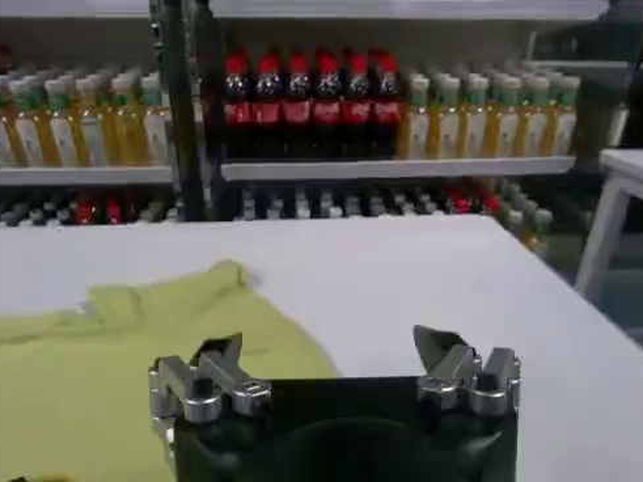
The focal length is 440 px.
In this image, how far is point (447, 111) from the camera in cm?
105.1

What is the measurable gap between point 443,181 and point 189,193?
73.8 cm

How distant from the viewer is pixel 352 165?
106.6 centimetres

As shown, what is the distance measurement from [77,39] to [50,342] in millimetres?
1151

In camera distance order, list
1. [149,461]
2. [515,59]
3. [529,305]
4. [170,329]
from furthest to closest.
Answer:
[515,59] → [529,305] → [170,329] → [149,461]

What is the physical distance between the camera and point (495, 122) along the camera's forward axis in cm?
106.9

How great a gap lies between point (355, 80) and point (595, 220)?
2.111ft

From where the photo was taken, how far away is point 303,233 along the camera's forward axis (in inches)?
22.24

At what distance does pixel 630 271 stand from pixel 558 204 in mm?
1057

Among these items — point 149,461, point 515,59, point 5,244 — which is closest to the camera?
point 149,461

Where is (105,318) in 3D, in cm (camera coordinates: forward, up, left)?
(39.1, -7.1, 19.7)

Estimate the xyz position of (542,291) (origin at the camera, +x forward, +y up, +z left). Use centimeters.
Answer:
(44.8, -5.2, -23.0)

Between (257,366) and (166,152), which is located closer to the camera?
(257,366)

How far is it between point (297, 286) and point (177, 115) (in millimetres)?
620

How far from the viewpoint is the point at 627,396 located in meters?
0.318

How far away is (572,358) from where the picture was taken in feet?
1.167

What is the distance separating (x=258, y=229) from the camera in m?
0.572

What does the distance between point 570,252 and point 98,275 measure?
3.822 feet

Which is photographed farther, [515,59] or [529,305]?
[515,59]

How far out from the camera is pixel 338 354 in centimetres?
35.6

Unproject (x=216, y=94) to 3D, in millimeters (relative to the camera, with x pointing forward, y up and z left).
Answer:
(1001, 335, 241)

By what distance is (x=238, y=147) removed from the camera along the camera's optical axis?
1.064 metres

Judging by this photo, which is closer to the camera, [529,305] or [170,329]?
[170,329]
